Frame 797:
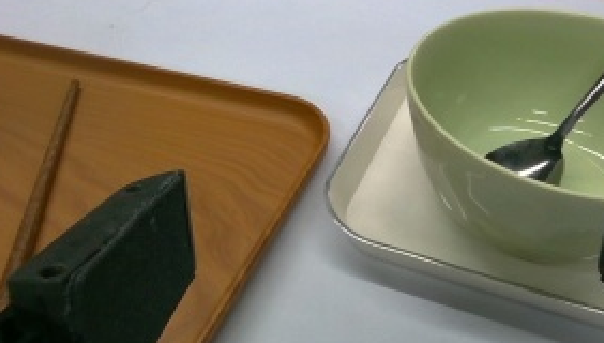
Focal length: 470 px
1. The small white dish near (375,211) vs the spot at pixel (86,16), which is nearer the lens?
The small white dish near (375,211).
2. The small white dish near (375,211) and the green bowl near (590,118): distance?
4 in.
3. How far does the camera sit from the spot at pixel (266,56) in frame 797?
12 in.
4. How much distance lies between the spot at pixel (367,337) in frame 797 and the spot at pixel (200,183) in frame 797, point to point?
4 in.
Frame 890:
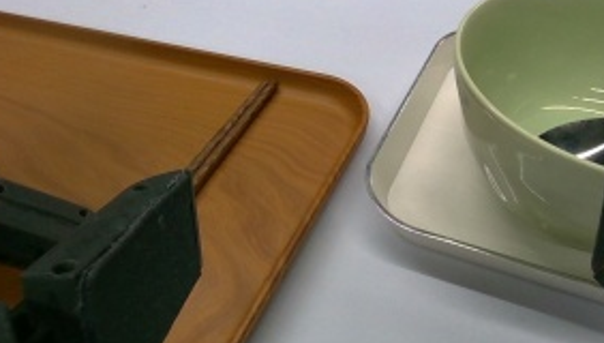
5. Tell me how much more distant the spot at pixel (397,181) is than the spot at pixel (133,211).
5 in.
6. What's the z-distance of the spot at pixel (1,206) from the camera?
7 in.
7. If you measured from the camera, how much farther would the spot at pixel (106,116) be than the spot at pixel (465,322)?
4 in.
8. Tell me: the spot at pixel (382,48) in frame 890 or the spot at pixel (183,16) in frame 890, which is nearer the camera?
The spot at pixel (382,48) in frame 890.
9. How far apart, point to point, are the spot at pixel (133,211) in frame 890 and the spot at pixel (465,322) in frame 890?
5 in.
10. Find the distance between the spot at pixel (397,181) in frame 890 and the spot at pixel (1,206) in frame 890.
6 in.
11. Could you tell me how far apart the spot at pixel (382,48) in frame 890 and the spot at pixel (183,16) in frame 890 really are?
6 in.
